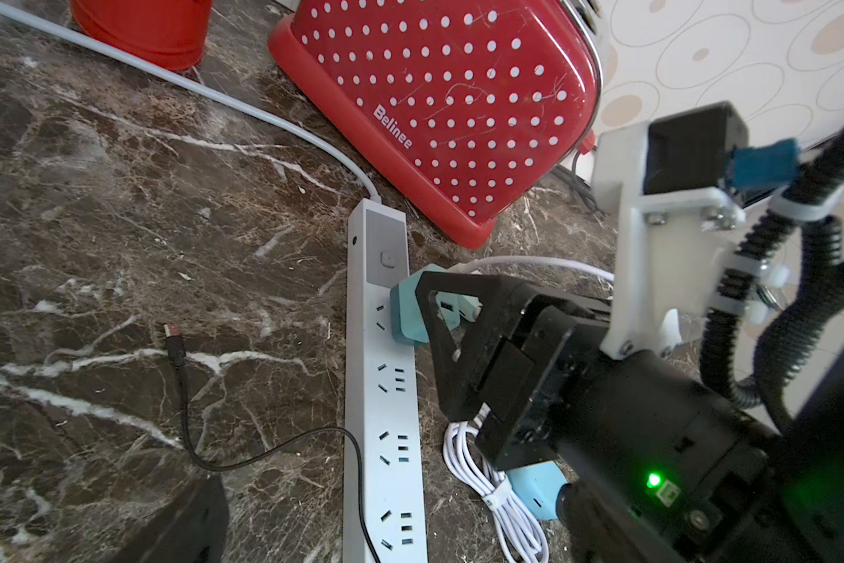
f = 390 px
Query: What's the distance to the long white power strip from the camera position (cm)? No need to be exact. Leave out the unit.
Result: 25
